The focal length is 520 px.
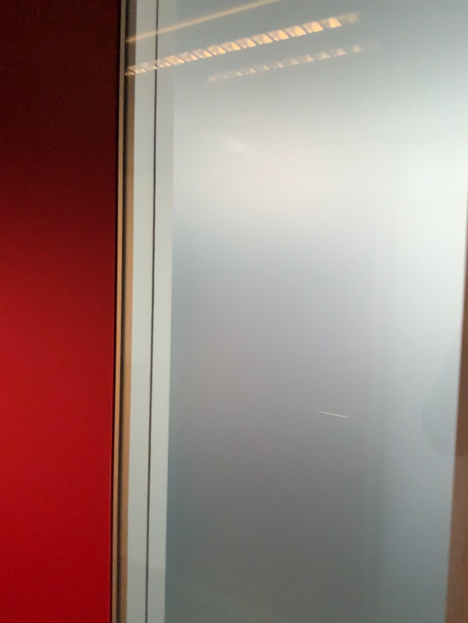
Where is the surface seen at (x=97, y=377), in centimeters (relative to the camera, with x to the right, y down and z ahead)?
(-20, 10, 75)

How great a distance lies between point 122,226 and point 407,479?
1.62ft

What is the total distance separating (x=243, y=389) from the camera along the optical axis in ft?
2.44

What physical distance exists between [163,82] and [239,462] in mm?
570

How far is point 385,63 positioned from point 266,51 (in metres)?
0.17

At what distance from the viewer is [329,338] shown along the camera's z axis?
0.68m

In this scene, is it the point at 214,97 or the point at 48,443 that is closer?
the point at 214,97

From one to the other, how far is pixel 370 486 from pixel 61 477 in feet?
1.52

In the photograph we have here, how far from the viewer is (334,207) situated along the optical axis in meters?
0.67

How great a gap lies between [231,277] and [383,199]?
24 cm

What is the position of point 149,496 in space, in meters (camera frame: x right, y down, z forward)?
(-0.13, 0.29, 0.79)

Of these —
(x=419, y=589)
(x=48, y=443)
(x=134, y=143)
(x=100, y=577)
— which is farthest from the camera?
(x=48, y=443)

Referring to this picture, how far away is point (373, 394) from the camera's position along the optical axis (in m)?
0.65

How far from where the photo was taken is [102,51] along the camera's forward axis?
2.39ft

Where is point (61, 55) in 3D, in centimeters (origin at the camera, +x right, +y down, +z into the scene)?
(-26, -37, 77)

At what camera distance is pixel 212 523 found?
0.78 meters

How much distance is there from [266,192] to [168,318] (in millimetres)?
247

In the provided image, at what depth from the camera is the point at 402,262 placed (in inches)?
24.5

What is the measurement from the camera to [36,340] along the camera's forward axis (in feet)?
2.69

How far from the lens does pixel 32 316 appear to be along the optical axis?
83 cm

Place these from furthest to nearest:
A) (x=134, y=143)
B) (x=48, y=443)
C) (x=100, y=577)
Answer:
(x=48, y=443) > (x=100, y=577) > (x=134, y=143)
